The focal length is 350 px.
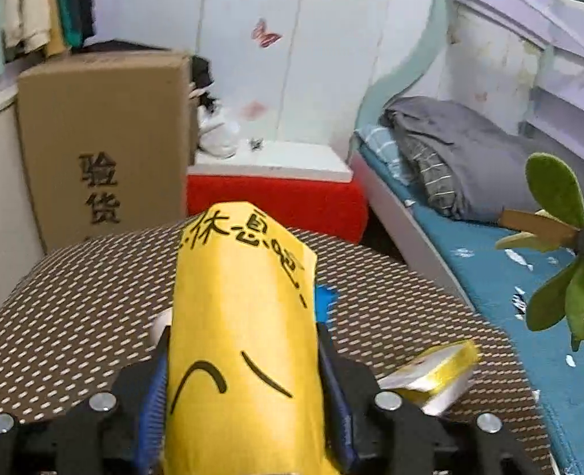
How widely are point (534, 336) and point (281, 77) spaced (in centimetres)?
138.9

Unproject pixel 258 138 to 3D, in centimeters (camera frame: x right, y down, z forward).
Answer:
(-15.1, -46.7, 160.5)

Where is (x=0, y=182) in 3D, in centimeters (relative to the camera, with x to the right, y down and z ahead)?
(-70.3, -14.2, 63.3)

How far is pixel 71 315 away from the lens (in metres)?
0.277

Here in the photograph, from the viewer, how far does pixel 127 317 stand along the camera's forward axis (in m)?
0.294

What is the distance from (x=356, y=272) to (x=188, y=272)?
328 millimetres

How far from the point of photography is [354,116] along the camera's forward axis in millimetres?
1634

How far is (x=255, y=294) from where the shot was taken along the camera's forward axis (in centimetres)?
9.9

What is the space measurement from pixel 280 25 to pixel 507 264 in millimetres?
1291

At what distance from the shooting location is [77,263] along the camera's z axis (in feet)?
1.088

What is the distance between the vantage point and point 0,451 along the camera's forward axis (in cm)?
4.3

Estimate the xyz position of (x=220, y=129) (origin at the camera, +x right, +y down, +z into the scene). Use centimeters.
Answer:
(-27.0, -42.5, 130.7)

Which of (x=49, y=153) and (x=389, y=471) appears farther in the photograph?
(x=49, y=153)

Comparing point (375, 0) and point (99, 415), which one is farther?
point (375, 0)

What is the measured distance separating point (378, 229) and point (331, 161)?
1.303ft

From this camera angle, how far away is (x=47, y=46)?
73.8cm

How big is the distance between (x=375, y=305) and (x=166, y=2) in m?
1.411

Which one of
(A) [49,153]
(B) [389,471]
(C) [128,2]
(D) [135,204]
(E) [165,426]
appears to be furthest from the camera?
(C) [128,2]

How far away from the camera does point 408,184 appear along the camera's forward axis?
53.20 inches

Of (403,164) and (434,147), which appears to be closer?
(434,147)

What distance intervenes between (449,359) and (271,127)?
1.477 meters

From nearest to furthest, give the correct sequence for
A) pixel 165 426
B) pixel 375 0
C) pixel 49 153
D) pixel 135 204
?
pixel 165 426 < pixel 49 153 < pixel 135 204 < pixel 375 0

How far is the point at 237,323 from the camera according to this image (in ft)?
0.300
